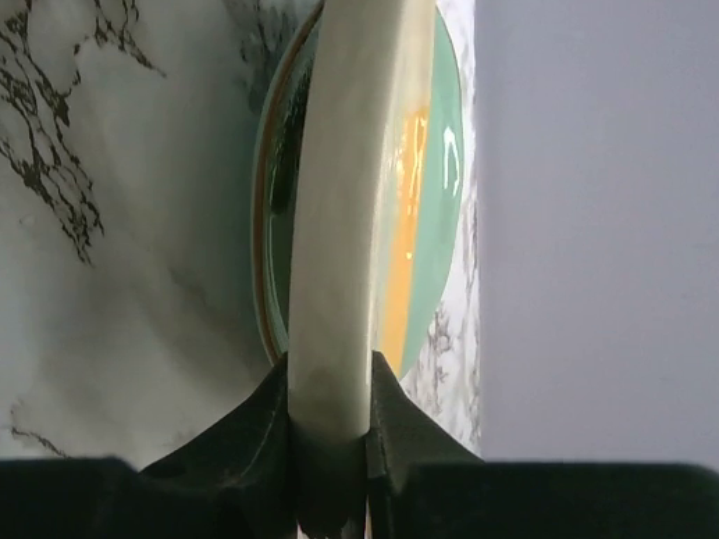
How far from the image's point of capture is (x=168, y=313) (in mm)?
174

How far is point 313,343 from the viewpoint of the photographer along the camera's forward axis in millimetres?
93

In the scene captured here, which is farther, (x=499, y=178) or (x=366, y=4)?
(x=499, y=178)

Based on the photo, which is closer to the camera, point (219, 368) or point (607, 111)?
point (219, 368)

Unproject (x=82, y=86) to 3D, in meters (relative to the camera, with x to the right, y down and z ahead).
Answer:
(-0.070, -0.046, 0.138)

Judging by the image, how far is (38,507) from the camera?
0.104 feet

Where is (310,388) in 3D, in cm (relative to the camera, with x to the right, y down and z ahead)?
(-0.8, 2.1, 9.4)

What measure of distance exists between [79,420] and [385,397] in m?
0.10

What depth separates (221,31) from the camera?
17.6 centimetres

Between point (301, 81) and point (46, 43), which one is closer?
point (46, 43)

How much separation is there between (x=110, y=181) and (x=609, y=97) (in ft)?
1.17

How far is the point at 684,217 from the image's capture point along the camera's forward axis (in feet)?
1.33

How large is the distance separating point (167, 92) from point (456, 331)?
13.75 inches

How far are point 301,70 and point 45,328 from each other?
10.3cm

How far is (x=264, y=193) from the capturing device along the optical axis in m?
0.17

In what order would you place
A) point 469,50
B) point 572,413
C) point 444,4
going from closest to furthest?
point 444,4, point 469,50, point 572,413

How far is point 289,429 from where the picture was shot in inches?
3.81

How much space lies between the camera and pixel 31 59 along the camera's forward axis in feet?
0.41

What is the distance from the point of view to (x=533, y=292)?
0.50 meters

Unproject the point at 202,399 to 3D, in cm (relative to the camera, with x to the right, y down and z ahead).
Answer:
(-5.6, 4.7, 19.4)

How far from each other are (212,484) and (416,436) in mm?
35

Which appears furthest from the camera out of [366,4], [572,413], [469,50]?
[572,413]

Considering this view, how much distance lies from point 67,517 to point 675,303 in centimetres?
49.3
